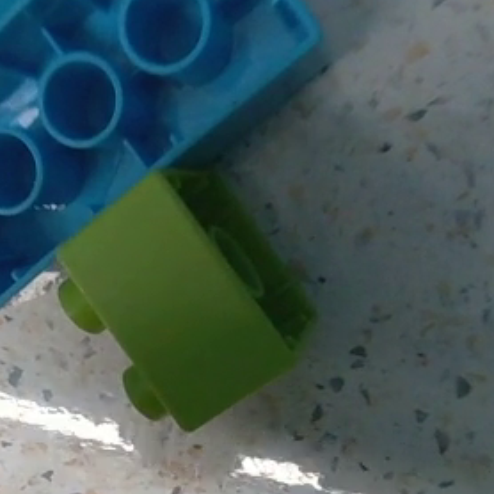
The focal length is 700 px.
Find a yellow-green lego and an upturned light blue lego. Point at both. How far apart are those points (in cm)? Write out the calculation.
Yellow-green lego: pixel (180, 302), depth ≈ 9.3 cm
Upturned light blue lego: pixel (82, 100), depth ≈ 10.5 cm
Difference in the image plane ≈ 3.5 cm
Depth difference = 10.5 - 9.3 = 1.2 cm
Distance = √(difference in the image plane² + depth difference²) = √(3.5² + 1.2²) = 3.7 cm
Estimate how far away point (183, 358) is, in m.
0.09
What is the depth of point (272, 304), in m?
0.11
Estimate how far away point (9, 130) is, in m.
0.10
